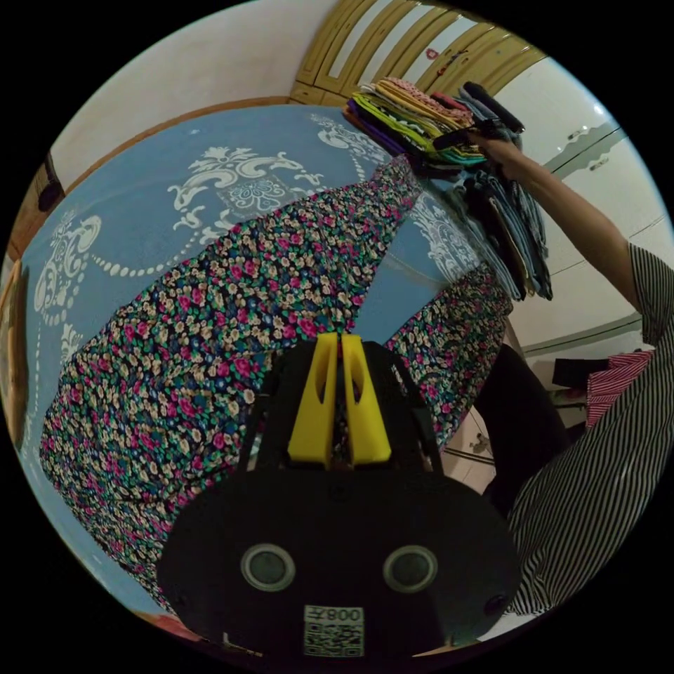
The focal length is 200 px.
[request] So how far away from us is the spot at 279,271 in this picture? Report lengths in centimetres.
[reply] From the viewpoint of this photo, the spot at 279,271 is 26.8 centimetres away.
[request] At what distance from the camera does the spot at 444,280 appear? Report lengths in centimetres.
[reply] The spot at 444,280 has a depth from the camera of 39.3 centimetres.
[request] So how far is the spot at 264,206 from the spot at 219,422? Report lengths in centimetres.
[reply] From the spot at 264,206 to the spot at 219,422 it is 34.6 centimetres.
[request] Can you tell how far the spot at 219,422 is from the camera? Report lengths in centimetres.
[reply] The spot at 219,422 sits 20.0 centimetres from the camera.
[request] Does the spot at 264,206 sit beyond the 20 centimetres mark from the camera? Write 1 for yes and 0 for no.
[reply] 1
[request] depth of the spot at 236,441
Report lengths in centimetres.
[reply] The depth of the spot at 236,441 is 20.3 centimetres.
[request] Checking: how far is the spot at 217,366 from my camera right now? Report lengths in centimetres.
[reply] The distance from the camera to the spot at 217,366 is 21.5 centimetres.
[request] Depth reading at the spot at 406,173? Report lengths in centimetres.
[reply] From the viewpoint of this photo, the spot at 406,173 is 48.6 centimetres away.
